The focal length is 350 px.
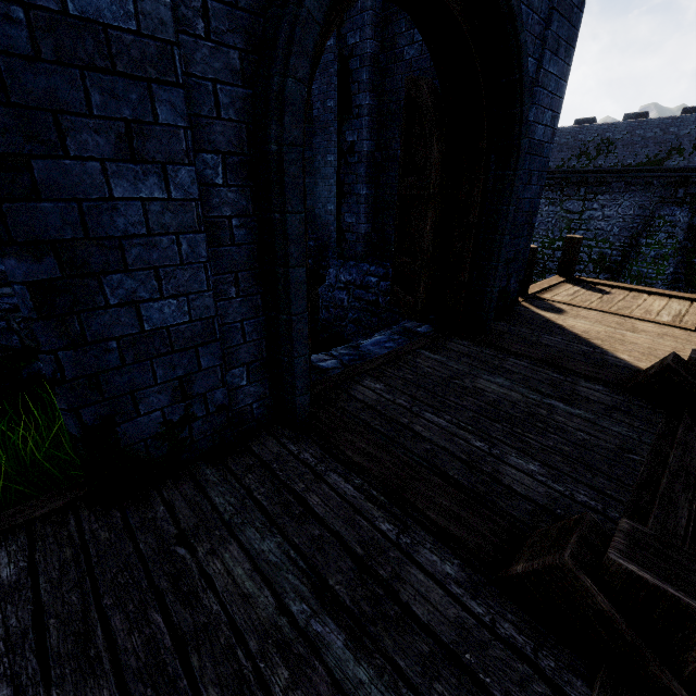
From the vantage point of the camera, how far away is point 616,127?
20.9 m

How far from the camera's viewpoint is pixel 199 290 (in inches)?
90.2

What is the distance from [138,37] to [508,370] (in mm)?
4251

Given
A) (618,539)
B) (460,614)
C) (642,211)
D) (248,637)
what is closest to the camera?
(618,539)

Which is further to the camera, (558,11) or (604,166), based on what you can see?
(604,166)

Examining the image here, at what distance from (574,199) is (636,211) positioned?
3647mm

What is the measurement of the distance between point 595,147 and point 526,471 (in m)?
27.3

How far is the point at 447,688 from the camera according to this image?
4.90 feet

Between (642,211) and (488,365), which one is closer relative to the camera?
(488,365)

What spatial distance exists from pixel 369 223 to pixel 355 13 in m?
3.40

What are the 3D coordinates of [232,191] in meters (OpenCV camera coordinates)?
(-0.76, -1.02, 2.28)

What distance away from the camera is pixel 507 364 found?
14.2 feet

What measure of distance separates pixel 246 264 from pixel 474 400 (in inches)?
100

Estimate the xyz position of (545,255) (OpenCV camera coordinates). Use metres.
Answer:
(14.71, -6.93, 25.94)

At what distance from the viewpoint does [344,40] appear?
20.6 feet

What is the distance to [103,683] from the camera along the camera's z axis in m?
1.49

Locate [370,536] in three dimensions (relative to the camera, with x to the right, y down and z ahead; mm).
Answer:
(137, 1161, 2141)

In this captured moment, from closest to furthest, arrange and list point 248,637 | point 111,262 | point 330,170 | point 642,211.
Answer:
point 248,637
point 111,262
point 330,170
point 642,211

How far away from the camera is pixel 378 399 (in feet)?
11.6

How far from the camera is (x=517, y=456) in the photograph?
9.25 feet

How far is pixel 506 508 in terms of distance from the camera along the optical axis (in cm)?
235

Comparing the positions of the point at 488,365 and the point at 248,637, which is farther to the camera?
the point at 488,365

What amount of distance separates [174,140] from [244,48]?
730 millimetres
